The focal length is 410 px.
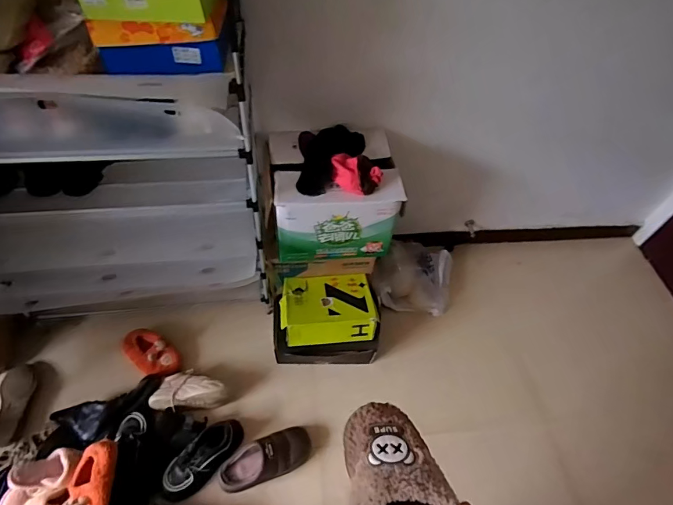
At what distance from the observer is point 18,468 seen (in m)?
1.180

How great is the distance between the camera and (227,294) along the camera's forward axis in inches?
60.64

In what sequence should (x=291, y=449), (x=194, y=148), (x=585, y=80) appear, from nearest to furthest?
1. (x=194, y=148)
2. (x=291, y=449)
3. (x=585, y=80)

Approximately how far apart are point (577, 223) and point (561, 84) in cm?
72.1

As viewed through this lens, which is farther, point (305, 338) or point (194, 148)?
point (305, 338)

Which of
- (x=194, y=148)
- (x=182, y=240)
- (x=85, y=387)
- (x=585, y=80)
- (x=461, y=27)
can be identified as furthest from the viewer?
(x=461, y=27)

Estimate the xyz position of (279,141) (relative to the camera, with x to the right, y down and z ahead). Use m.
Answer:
(-0.182, -0.354, 1.306)

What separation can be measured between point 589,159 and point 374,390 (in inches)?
54.82

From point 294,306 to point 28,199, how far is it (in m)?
0.797

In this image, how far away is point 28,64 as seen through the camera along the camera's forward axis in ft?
2.592

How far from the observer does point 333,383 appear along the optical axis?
60.58 inches

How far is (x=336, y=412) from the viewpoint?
1513mm

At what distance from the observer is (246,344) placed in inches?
61.55

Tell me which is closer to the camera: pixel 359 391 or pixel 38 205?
pixel 38 205

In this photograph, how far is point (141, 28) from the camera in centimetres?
74.5

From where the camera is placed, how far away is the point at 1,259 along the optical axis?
3.524 ft

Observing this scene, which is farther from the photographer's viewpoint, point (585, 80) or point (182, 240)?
point (585, 80)

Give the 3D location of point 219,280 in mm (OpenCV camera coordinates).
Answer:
(-348, 84, 1222)

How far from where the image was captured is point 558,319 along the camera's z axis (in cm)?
189.1

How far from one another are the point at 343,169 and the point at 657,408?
5.302 ft

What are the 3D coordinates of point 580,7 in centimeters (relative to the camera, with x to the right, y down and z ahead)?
(89.1, -89.1, 149.9)

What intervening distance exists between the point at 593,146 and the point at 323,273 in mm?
1333

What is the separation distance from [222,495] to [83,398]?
0.588m
